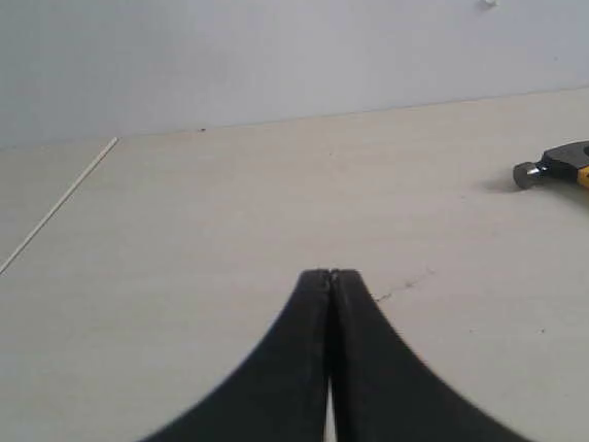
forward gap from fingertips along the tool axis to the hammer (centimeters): 32.3
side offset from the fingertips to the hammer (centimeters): right by 22.0
